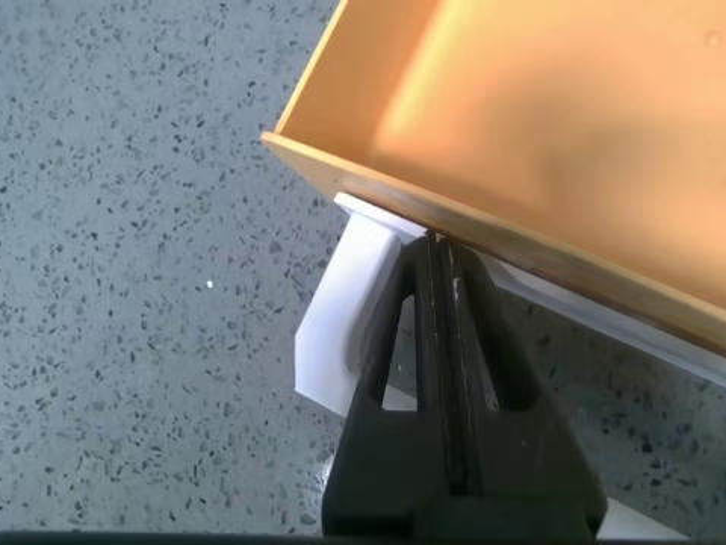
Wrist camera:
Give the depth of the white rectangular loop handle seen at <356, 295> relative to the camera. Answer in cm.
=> around 14.0 centimeters
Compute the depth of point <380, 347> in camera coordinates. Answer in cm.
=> around 9.8 centimeters
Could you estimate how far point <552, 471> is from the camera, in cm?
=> around 7.0 centimeters
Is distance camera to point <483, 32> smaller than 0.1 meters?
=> no
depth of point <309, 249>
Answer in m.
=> around 0.181 meters
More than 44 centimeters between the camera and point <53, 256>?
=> no
